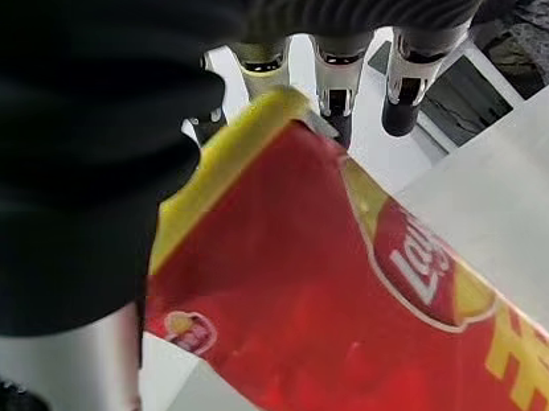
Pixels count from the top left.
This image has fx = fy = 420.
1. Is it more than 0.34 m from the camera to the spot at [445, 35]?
No.
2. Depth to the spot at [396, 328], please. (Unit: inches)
Around 4.9 in.
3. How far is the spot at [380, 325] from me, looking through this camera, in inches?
Around 4.9 in.
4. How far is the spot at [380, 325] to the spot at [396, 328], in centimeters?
Around 0.6 cm.
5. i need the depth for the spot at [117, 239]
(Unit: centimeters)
Around 7.1 cm.
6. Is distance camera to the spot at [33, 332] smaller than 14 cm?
Yes.
